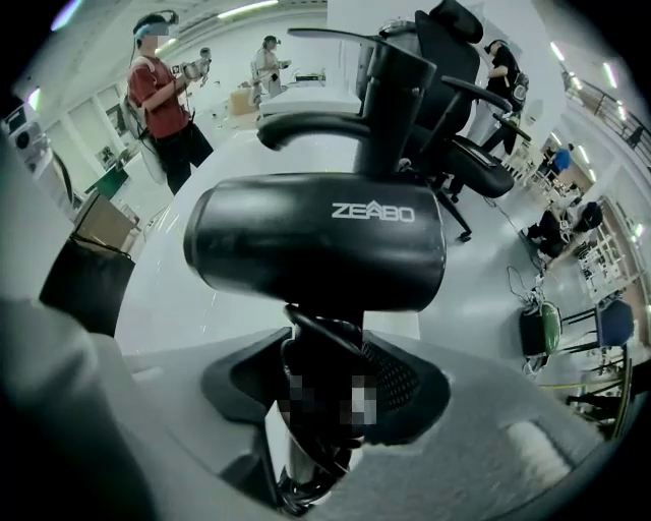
<question>How much further away from here is the surface at (291, 127) than the surface at (295, 233)?
(A) 1.5 in (B) 2.4 in (C) 0.9 in (D) 3.8 in</question>
<answer>C</answer>
<question>Do you think the surface at (365, 257) or the surface at (276, 124) is closer to the camera?
(A) the surface at (365, 257) (B) the surface at (276, 124)</question>
<answer>A</answer>
<question>Please estimate how far the surface at (276, 124) lies from the surface at (295, 233).
(A) 3.6 in (B) 1.7 in (C) 0.8 in (D) 0.4 in</question>
<answer>A</answer>
<question>Say how far the surface at (365, 257) is from the surface at (291, 127).
(A) 8.6 in (B) 4.1 in (C) 2.0 in</question>
<answer>B</answer>
<question>distance from camera to the surface at (390, 339)?
(A) 3.2 in (B) 11.7 in (C) 6.2 in</question>
<answer>A</answer>
<question>I'm wondering how far the surface at (211, 267) is from the surface at (390, 339).
(A) 9.7 in (B) 21.3 in (C) 46.5 in (D) 4.4 in</question>
<answer>D</answer>
